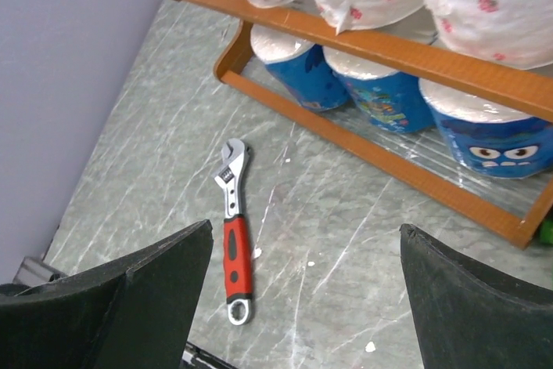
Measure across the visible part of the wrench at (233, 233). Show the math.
Real span ≈ 25.1 cm
Opposite edges: (231, 139), (235, 324)
Apparent span = √((235 − 231)² + (324 − 139)²) = 185 px
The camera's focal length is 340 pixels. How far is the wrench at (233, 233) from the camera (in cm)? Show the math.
Depth = focal length × real span / apparent span = 340 × 25.1 / 185 = 46.1 cm
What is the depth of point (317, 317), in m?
0.359
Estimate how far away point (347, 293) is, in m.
0.353
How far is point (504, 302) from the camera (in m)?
0.065
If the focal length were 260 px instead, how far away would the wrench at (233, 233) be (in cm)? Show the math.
Depth = focal length × real span / apparent span = 260 × 25.1 / 185 = 35.3 cm
